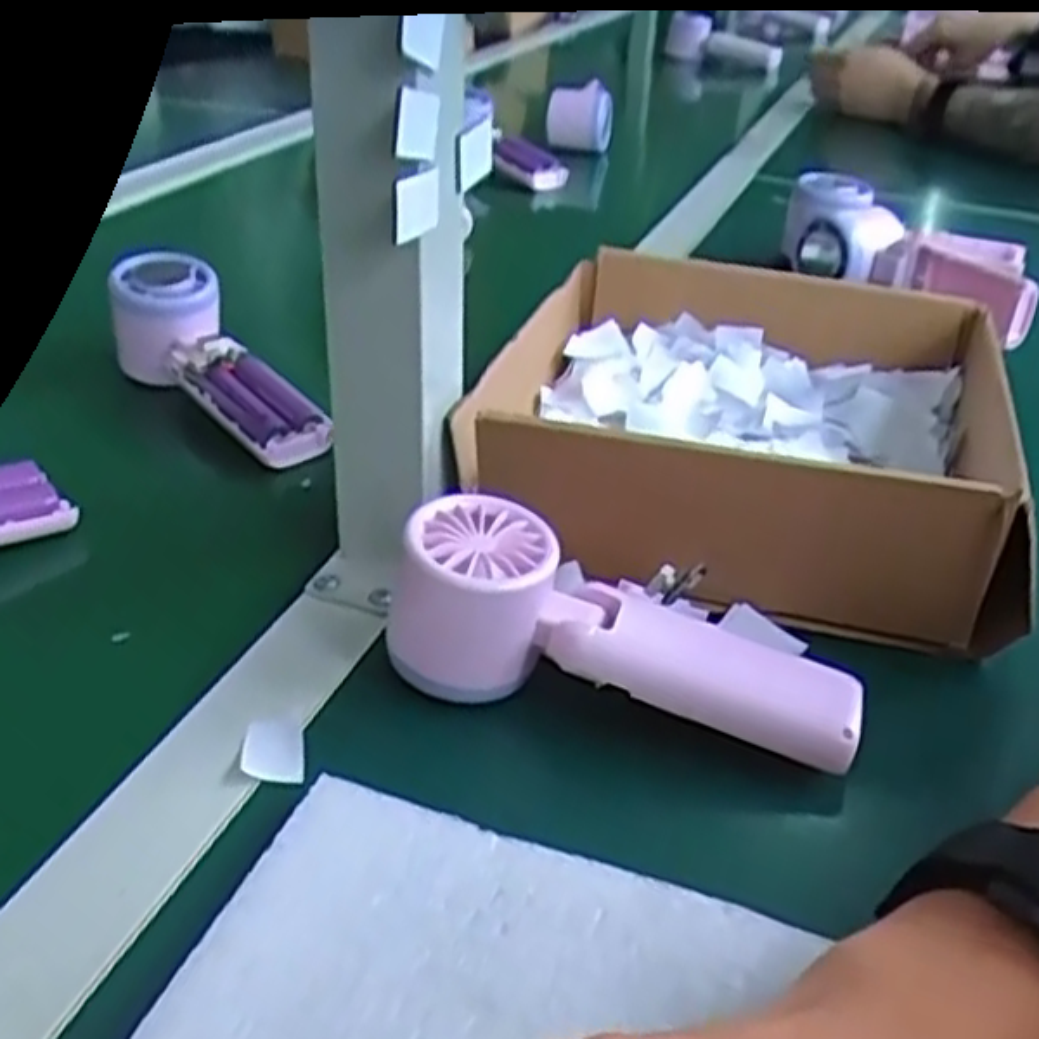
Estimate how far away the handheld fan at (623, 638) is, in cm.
37.2
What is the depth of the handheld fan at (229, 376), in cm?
57.4
